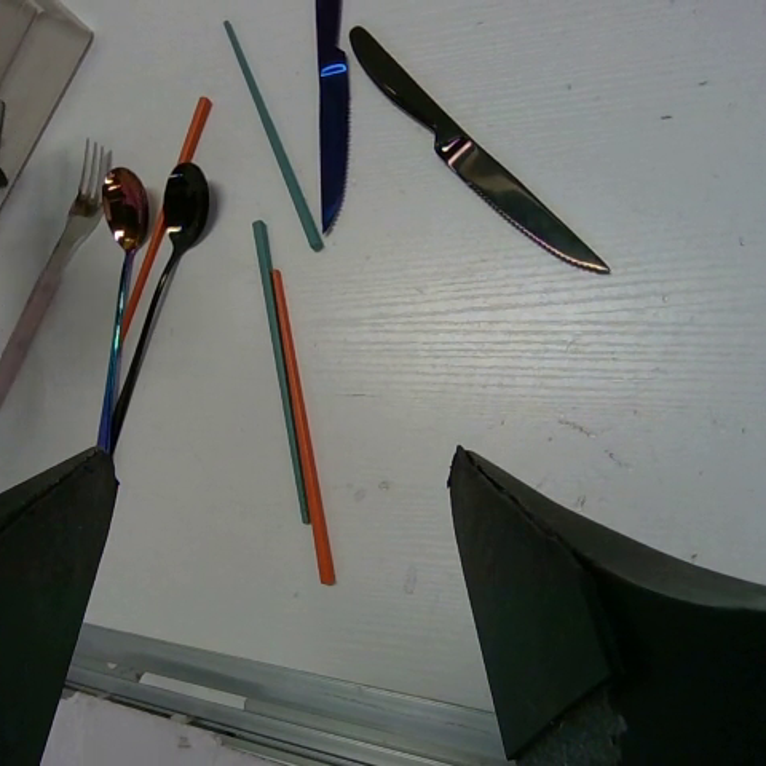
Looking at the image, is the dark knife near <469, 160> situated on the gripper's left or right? Right.
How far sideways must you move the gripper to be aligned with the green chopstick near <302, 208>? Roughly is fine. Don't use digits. Right one millimetre.
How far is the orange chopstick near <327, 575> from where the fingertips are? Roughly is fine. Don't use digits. Two hundred thirteen millimetres.
